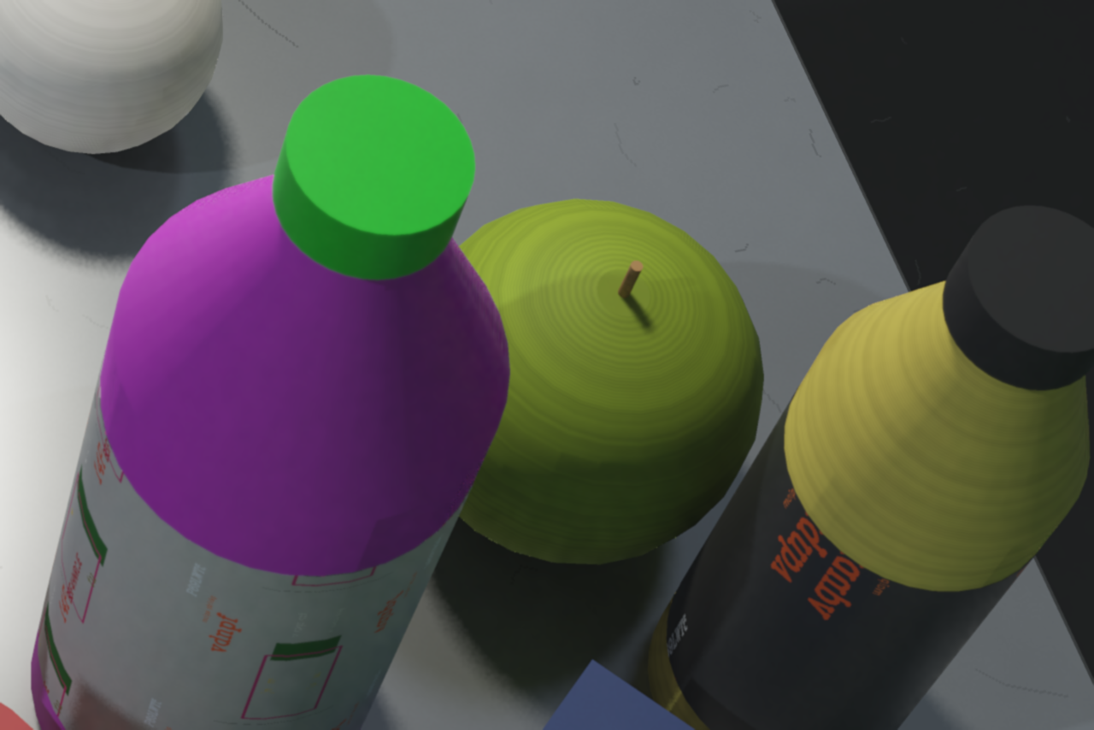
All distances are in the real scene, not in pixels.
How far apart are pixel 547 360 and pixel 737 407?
0.140 ft

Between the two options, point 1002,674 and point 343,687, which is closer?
point 343,687

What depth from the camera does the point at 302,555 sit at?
54.0cm

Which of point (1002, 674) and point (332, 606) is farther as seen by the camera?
point (1002, 674)

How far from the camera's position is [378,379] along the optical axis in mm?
519

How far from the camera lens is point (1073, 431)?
1.899ft

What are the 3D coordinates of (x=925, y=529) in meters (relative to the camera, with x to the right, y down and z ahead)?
(0.068, 0.030, 0.580)

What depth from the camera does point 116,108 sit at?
26.92 inches

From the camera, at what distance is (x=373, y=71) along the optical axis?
0.749 metres

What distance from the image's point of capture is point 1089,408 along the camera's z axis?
1.820 metres

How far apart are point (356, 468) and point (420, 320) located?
27 mm

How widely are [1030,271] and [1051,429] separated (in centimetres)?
3.3

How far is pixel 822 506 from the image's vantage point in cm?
59.3

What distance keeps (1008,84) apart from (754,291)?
1219 mm

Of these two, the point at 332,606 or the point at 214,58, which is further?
the point at 214,58

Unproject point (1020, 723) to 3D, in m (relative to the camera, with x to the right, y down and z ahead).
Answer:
(0.103, 0.078, 0.701)

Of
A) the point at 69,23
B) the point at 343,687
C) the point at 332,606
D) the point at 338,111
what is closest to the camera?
the point at 338,111

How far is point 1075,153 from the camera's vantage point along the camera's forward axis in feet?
6.283

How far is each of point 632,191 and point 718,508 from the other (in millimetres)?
84

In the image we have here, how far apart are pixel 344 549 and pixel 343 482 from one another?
17 millimetres

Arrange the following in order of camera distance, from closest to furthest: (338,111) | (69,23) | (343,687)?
(338,111)
(343,687)
(69,23)

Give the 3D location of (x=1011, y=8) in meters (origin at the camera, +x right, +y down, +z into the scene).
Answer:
(0.284, -0.218, 1.963)

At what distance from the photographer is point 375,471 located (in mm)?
528
